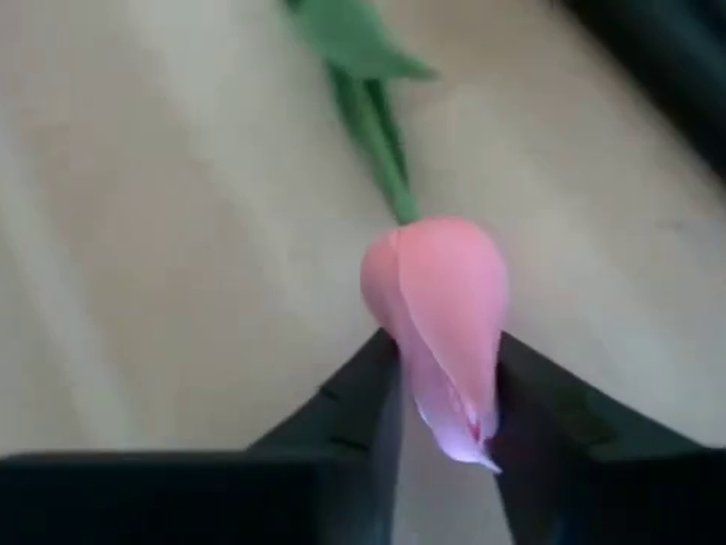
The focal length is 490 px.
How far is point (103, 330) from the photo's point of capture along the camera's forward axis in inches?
4.99

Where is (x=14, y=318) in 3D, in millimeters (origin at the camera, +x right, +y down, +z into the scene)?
(-92, 12, 132)

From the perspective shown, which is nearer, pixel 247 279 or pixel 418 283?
pixel 418 283

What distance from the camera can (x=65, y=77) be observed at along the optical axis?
14.7 cm

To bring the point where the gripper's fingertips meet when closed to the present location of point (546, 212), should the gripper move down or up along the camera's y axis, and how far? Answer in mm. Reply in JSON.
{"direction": "up", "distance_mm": 32}

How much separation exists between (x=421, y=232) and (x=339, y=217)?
29 mm

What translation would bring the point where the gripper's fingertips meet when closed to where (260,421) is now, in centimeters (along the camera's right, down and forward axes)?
(-3.8, 1.6, 0.5)

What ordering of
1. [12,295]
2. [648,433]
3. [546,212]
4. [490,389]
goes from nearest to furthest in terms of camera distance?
[648,433] < [490,389] < [546,212] < [12,295]

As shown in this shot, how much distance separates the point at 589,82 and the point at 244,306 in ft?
0.325

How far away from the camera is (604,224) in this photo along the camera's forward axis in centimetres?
10.8

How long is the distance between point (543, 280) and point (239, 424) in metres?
0.077

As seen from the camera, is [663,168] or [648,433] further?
[663,168]

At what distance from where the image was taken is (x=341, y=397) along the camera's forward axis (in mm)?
72

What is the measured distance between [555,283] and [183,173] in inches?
3.85

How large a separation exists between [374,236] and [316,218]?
1.5 cm

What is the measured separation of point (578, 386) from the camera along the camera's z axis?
2.91 inches

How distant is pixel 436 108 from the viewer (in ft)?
0.401

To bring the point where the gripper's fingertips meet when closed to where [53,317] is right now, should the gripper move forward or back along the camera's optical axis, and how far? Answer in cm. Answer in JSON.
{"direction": "forward", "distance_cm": 2.1}

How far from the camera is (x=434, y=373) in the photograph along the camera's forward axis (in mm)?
91

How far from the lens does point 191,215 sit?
12.9 cm

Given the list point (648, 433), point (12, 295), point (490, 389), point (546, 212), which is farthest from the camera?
point (12, 295)

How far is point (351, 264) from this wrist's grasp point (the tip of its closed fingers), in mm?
28

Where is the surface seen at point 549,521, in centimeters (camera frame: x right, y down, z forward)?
(2.6, 3.5, 6.7)

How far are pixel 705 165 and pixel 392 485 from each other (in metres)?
0.096

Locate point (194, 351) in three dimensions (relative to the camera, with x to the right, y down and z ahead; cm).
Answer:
(-4.1, 1.9, 12.1)

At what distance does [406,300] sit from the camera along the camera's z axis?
9.4cm
